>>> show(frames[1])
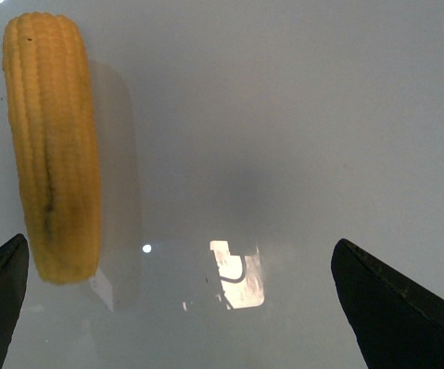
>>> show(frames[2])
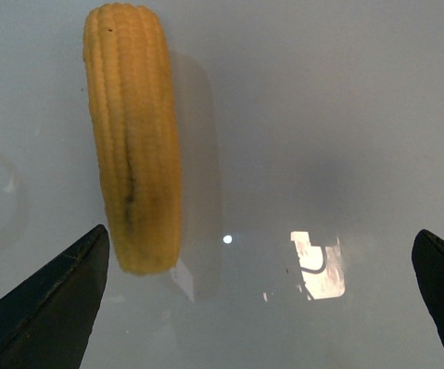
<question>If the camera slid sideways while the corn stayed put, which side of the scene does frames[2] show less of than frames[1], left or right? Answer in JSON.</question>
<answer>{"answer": "right"}</answer>
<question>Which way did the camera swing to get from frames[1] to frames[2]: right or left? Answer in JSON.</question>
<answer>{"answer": "left"}</answer>
